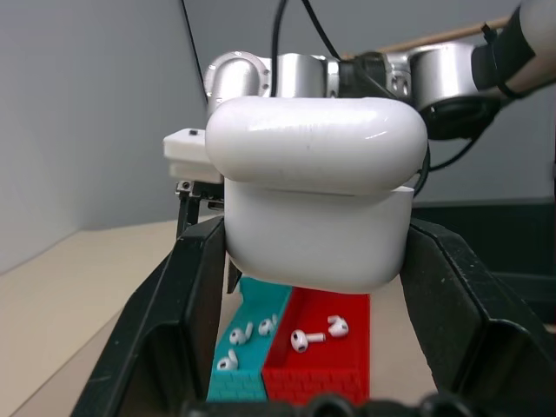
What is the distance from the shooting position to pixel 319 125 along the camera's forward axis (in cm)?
7.3

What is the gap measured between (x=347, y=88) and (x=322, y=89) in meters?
0.02

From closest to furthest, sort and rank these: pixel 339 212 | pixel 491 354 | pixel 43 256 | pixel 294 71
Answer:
pixel 491 354 → pixel 339 212 → pixel 294 71 → pixel 43 256

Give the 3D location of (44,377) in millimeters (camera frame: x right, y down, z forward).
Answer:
(-236, 170, 341)

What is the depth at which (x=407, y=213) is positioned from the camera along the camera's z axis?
85 millimetres

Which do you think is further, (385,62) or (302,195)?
(385,62)

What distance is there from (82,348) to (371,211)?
0.41 metres

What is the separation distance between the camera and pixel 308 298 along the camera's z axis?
1.203ft

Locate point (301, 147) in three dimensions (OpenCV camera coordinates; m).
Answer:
(0.005, -0.014, 0.075)

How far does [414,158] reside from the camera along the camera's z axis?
0.07 metres

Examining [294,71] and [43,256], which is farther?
[43,256]

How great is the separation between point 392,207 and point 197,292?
49mm

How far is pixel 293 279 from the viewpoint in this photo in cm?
9.3

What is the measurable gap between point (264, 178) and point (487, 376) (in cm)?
6.0

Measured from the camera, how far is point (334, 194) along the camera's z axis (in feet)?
0.28

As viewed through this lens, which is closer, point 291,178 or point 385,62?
point 291,178

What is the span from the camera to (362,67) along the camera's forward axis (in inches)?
12.07

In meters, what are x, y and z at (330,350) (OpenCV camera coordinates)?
(0.045, 0.120, 0.290)

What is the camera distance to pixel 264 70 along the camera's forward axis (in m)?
0.31

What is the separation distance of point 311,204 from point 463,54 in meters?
0.30

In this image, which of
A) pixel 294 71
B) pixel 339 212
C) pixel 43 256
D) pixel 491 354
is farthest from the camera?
pixel 43 256

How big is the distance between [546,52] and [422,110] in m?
0.09

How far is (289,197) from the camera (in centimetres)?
8.8
